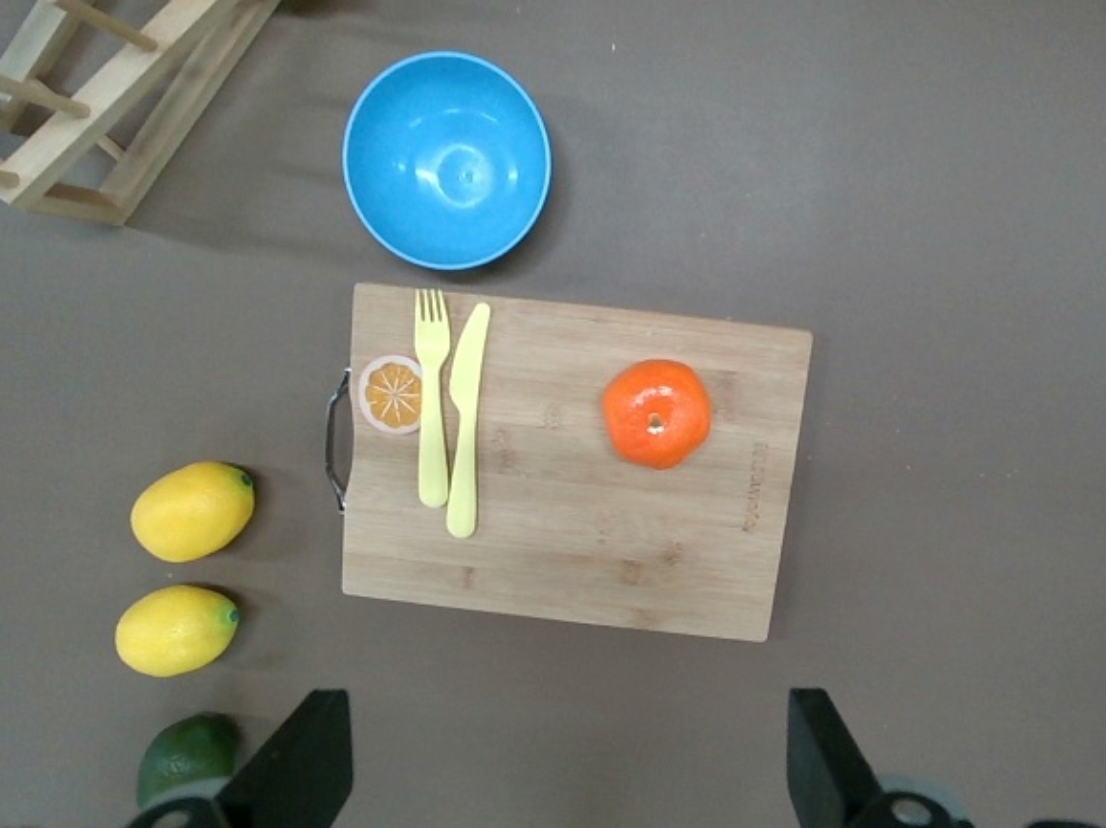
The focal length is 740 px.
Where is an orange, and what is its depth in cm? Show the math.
Location: (657, 406)
Edges: (633, 365), (680, 459)
Apparent size = √((680 - 633)² + (459 - 365)²) = 105 px
Actual size ≈ 6.9 cm
Depth = focal length · actual size / apparent size = 740 · 6.9 / 105 = 48.6 cm
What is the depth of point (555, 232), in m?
0.530
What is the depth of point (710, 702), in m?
0.586
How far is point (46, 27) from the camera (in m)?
0.501
